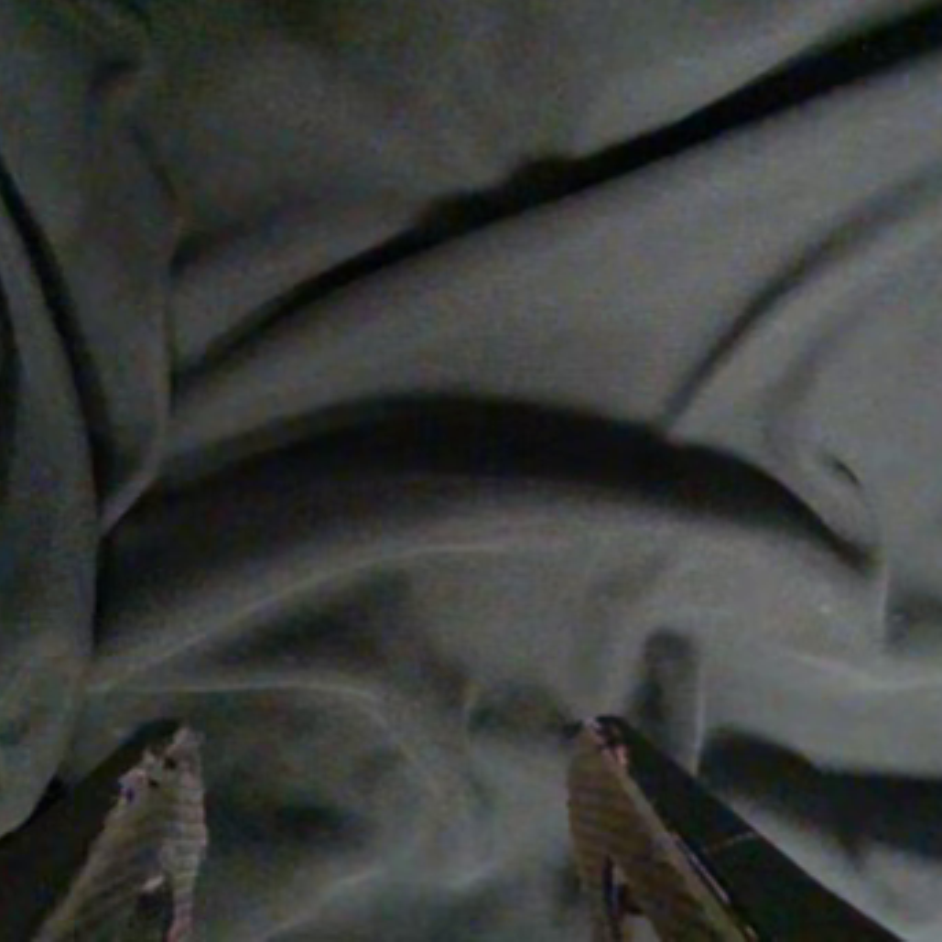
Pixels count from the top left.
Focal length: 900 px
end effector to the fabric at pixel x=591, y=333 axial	5 in
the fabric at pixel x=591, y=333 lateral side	right
